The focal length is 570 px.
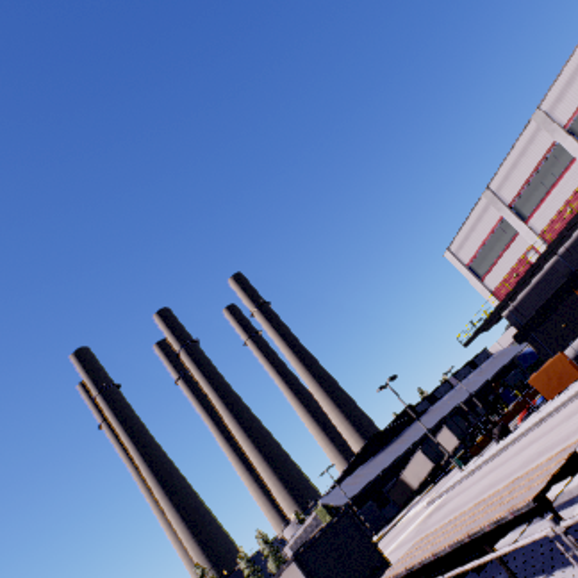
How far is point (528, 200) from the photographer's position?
4041 centimetres

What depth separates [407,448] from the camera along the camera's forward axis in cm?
7717

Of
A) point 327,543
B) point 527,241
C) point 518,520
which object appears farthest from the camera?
point 527,241

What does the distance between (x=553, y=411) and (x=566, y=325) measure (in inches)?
502

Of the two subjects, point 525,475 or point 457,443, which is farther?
point 457,443

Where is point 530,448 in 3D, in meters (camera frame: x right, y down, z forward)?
(12.50, 8.19, 27.67)

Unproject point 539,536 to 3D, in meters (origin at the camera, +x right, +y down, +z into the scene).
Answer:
(1.83, 1.79, 3.92)

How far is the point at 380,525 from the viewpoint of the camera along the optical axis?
77.3 meters

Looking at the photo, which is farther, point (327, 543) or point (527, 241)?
point (527, 241)

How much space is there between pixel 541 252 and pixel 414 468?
38687 millimetres

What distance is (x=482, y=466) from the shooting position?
1556 inches

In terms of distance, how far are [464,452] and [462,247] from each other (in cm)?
1913

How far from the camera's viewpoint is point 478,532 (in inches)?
452

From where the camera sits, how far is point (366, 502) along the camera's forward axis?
78.6 metres

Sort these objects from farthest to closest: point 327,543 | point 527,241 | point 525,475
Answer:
point 527,241 → point 327,543 → point 525,475

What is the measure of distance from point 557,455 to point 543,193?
32.6m

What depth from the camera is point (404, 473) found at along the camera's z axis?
73040 mm

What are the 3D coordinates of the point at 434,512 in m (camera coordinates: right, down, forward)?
(10.62, 15.90, 39.75)

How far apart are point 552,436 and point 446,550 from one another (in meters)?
15.3

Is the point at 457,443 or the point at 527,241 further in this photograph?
the point at 457,443

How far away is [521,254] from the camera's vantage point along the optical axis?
43.0m

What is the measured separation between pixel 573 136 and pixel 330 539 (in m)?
29.6

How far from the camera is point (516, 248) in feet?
142
